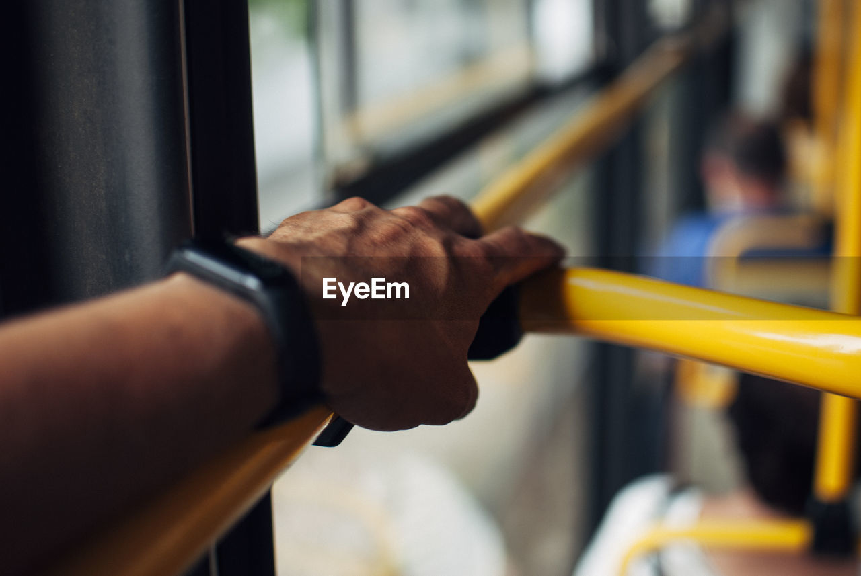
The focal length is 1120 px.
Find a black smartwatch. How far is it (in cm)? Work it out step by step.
Position in the image: (271, 308)
Endpoints: (214, 242), (321, 400)
Apparent size = √((321 − 214)² + (400 − 242)²) = 191 px
Actual size ≈ 7.0 cm
Depth = focal length × actual size ÷ apparent size = 1120 × 7.0 ÷ 191 = 41.0 cm
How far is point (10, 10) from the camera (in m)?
0.47
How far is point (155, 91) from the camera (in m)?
0.46
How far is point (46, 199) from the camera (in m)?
0.48
